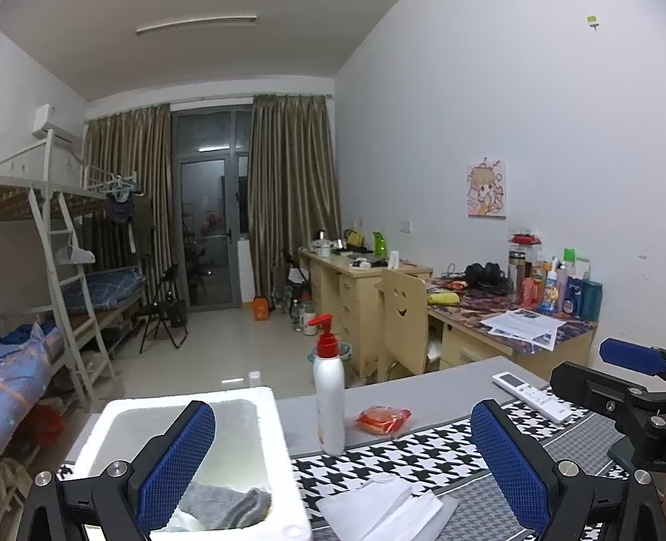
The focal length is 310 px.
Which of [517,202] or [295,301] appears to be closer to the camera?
[517,202]

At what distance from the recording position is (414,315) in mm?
1192

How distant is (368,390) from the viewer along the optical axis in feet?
1.804

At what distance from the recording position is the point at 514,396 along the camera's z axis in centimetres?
48.5

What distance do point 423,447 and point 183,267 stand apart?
3881 millimetres

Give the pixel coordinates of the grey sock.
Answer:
[226,504]

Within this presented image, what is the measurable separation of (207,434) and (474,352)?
0.965 m

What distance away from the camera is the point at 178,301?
10.182ft

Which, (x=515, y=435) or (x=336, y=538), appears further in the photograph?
(x=336, y=538)

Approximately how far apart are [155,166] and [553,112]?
388.8cm

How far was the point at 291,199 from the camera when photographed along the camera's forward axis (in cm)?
379.5

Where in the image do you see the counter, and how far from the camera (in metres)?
[430,390], 0.540 metres

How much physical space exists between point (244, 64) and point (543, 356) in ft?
13.403

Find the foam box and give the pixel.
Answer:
(219,530)

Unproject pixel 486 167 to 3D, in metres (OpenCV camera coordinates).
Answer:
(0.812, -0.575, 1.462)

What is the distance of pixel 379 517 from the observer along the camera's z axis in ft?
0.828

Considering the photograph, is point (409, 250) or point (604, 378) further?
point (409, 250)

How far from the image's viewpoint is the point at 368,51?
2678mm

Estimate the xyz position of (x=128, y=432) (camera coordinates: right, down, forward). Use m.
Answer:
(-0.196, 0.144, 0.216)

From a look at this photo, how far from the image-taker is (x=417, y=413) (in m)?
0.469
